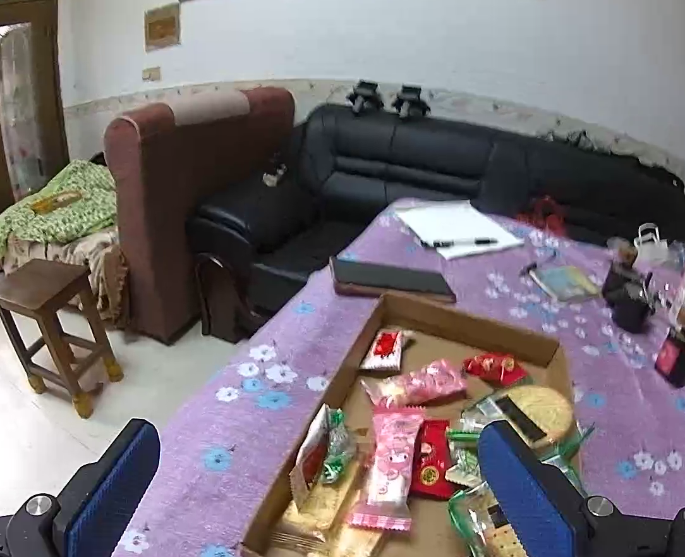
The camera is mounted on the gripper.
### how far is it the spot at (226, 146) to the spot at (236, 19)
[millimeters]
Roughly 943 millimeters

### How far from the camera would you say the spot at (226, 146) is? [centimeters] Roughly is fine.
Roughly 142 centimeters

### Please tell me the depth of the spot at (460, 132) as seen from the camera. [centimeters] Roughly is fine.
Roughly 148 centimeters

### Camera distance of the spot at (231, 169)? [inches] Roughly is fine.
Roughly 59 inches

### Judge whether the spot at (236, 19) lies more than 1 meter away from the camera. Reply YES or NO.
YES

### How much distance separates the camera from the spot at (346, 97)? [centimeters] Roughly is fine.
Roughly 175 centimeters

